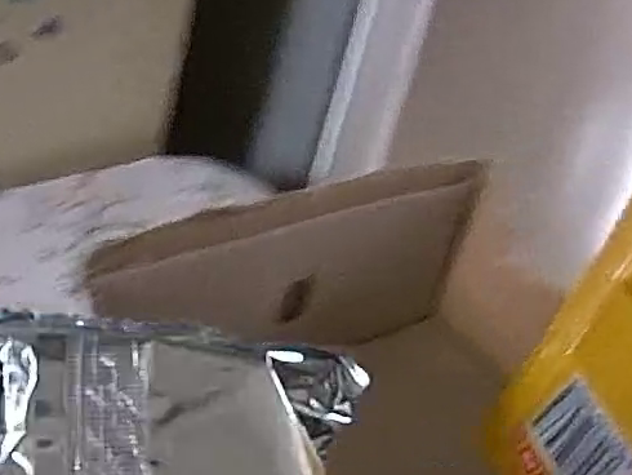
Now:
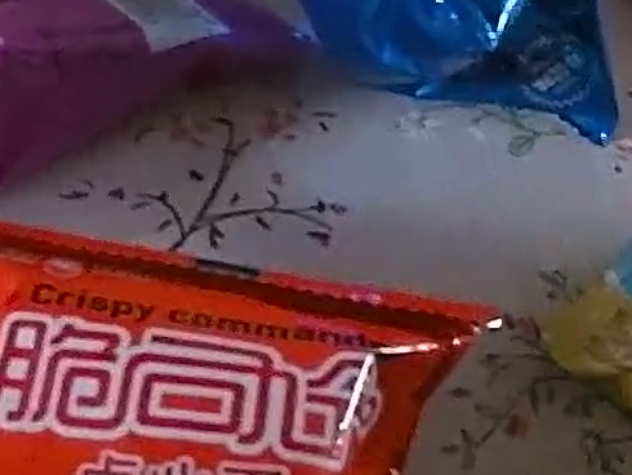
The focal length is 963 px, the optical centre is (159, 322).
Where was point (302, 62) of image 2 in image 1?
out of view
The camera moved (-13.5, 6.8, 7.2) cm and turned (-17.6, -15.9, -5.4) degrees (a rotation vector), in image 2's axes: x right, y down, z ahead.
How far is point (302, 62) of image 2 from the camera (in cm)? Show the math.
Same point in image 1: out of view, so can't triangulate
Depth ≈ 21.5 cm
